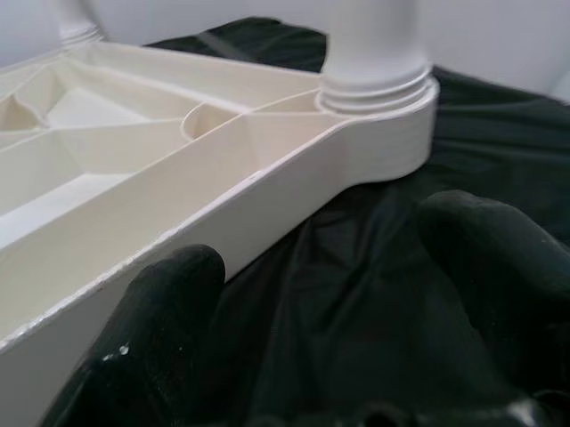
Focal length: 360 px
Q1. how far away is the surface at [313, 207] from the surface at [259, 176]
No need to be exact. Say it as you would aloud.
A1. Two inches

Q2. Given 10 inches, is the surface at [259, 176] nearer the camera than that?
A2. Yes

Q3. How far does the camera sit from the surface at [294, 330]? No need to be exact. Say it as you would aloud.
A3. Five inches

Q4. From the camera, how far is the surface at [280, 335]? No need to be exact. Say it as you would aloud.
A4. Five inches

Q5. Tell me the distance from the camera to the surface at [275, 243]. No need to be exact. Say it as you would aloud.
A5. Six inches

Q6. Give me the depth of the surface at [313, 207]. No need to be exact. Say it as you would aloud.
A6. Seven inches

